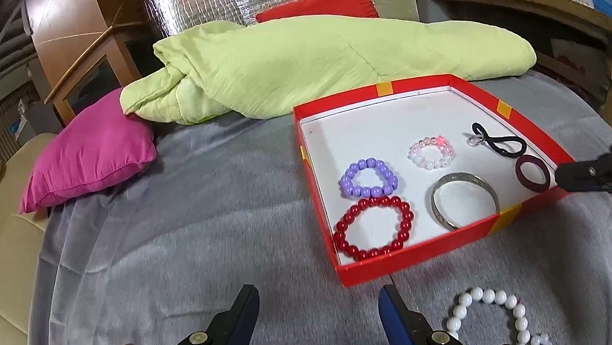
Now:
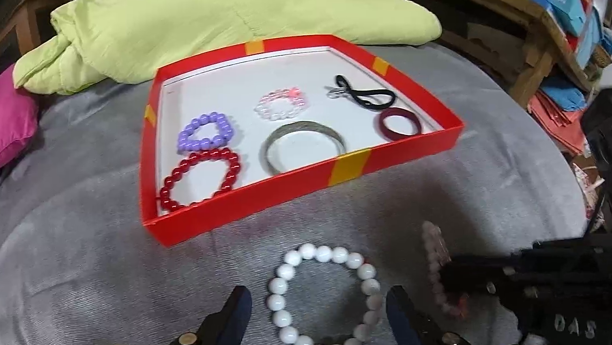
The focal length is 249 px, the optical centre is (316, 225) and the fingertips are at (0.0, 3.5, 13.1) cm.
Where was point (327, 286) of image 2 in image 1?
[488, 324]
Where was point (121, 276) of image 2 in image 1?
[295, 311]
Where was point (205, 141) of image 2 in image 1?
[376, 189]
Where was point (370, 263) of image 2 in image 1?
[522, 304]
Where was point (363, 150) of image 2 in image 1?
[517, 205]
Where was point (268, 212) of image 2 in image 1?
[440, 258]
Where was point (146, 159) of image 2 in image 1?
[316, 202]
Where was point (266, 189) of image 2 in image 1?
[446, 242]
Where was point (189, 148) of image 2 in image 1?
[358, 194]
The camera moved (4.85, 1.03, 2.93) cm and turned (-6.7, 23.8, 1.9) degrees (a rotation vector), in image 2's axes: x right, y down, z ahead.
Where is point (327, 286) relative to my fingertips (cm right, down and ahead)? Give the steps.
Same point in image 1: (488, 324)
Lens distortion: too large to triangulate
Estimated depth ~ 13.8 cm
Right of the camera = (x - centre x) * depth / focal length = (327 - 316) * 13.8 / 249 = 0.6 cm
Down from the camera = (y - centre y) * depth / focal length = (286 - 225) * 13.8 / 249 = 3.4 cm
Offset = (right, down, depth) - fingertips = (0.6, 3.4, 13.8) - (0.0, 3.5, 13.1) = (0.6, -0.1, 0.7) cm
Is that point where the fingertips would close? maybe
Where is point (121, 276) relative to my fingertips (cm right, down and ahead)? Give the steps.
Same point in image 1: (295, 311)
Lens distortion: too large to triangulate
Estimated depth ~ 12.8 cm
Right of the camera ~ -13.3 cm
Down from the camera ~ 3.4 cm
Offset = (right, down, depth) - fingertips = (-13.3, 3.4, 12.8) - (0.0, 3.5, 13.1) = (-13.3, -0.1, -0.3) cm
Is that point where the fingertips would close? no
